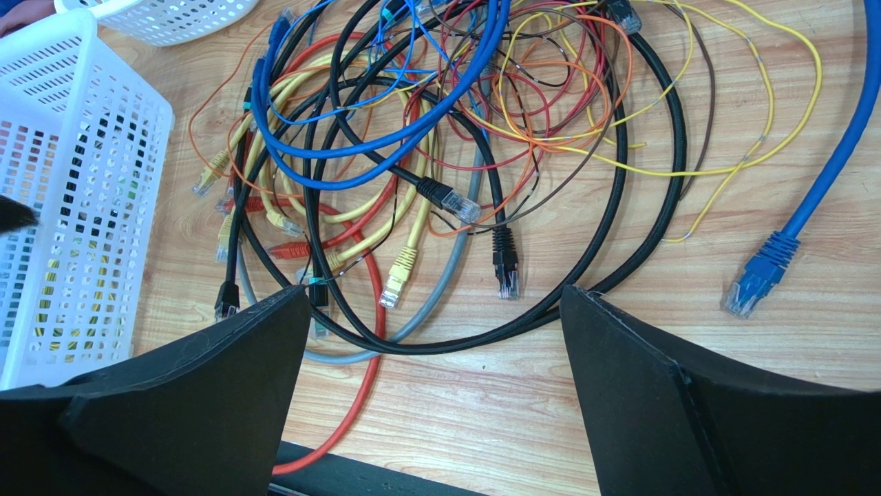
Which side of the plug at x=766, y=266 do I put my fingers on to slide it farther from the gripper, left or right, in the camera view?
Left

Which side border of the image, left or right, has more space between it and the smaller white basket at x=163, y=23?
Right

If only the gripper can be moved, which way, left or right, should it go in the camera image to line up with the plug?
Right

